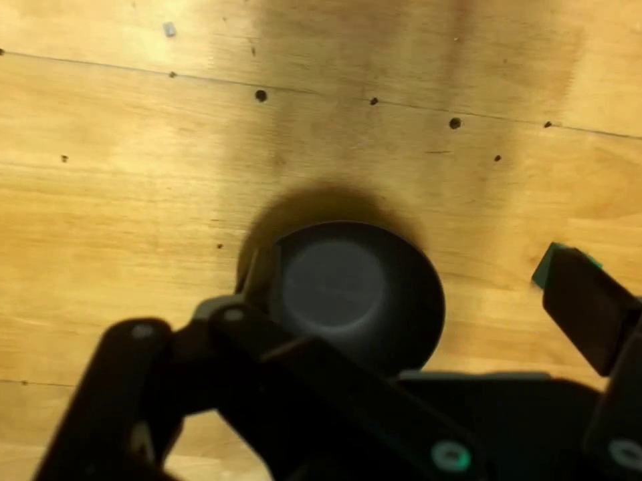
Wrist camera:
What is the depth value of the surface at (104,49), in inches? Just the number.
15.9
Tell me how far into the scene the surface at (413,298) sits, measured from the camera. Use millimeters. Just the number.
447
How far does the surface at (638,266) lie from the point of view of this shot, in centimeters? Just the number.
46.5
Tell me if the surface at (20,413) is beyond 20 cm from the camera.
Yep
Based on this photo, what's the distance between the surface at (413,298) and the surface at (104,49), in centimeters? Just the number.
33.7
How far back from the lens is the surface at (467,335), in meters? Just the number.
0.486
